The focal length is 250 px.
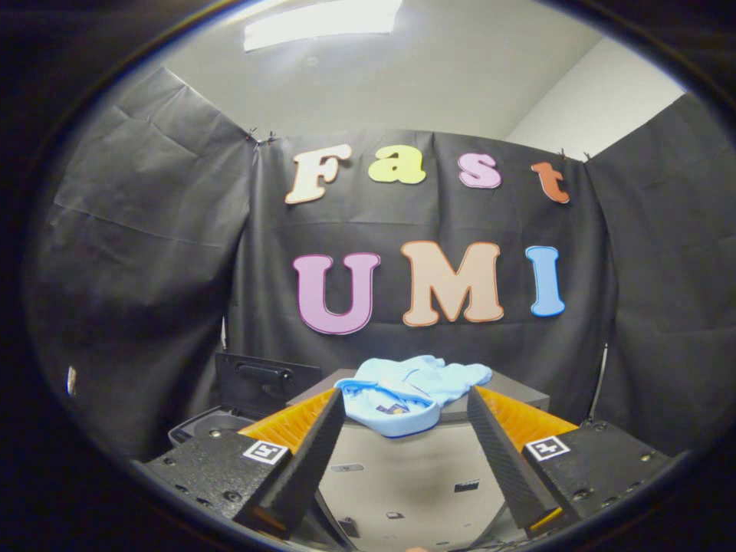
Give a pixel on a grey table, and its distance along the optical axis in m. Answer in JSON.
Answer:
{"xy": [520, 392], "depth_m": 0.288}

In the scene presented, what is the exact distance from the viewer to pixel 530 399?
250 millimetres

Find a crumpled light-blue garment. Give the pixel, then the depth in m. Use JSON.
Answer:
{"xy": [405, 395], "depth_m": 0.279}

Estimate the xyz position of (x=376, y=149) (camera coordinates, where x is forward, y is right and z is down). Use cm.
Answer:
(93.1, 1.3, -61.0)

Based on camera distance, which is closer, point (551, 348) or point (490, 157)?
point (551, 348)

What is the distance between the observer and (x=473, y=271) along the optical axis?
749 millimetres

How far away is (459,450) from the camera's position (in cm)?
23.9

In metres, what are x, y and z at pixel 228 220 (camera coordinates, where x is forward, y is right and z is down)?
(0.803, -0.520, -0.234)

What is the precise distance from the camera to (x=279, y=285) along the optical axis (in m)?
0.85

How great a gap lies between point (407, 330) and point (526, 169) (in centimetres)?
93.5

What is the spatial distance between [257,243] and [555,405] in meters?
1.30

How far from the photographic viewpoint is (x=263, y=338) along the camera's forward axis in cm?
81.3

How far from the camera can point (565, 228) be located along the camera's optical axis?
0.76 metres

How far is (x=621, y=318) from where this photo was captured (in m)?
0.60

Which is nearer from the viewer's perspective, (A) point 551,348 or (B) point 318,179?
(A) point 551,348

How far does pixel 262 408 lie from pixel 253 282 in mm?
484

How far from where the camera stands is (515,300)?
72.2 centimetres

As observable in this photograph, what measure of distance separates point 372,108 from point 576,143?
1.62m

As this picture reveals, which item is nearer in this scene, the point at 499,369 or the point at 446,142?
the point at 499,369
